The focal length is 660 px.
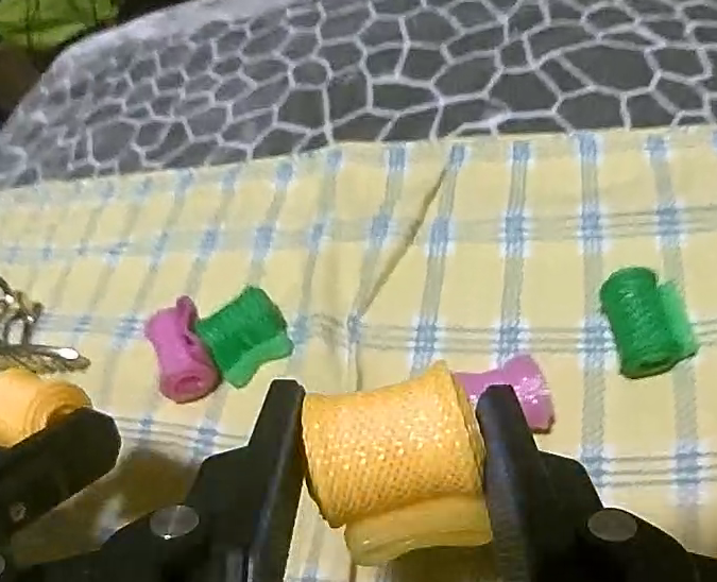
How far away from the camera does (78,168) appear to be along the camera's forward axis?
1.239 feet

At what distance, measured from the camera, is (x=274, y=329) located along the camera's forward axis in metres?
0.240

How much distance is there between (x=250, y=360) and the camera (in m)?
0.240

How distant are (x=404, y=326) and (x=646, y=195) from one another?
10.5 cm

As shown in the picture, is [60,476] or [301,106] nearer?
[60,476]

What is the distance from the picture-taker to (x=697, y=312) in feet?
0.647

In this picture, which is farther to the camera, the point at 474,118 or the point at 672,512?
the point at 474,118

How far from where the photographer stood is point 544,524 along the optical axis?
0.084 m

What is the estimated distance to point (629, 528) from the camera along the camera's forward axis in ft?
0.259

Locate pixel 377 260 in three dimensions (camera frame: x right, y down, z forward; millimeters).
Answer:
(7, -12, 251)

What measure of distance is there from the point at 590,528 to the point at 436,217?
188 mm

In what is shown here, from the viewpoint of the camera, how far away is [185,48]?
42.4 cm

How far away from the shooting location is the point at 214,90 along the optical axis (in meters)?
0.376

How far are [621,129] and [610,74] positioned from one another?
39 mm

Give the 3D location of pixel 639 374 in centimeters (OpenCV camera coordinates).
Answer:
(8.8, 2.8, 19.2)

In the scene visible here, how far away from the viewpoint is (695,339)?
0.189 meters

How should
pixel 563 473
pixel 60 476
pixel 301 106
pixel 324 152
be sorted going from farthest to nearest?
pixel 301 106
pixel 324 152
pixel 60 476
pixel 563 473

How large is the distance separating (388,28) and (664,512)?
11.61 inches

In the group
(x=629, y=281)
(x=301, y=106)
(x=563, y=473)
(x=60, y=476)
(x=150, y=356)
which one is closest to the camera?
(x=563, y=473)

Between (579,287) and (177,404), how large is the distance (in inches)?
6.11

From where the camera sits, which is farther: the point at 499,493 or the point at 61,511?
the point at 61,511

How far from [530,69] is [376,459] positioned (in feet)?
0.801

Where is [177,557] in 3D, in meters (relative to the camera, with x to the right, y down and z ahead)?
(-0.023, 0.034, 0.076)
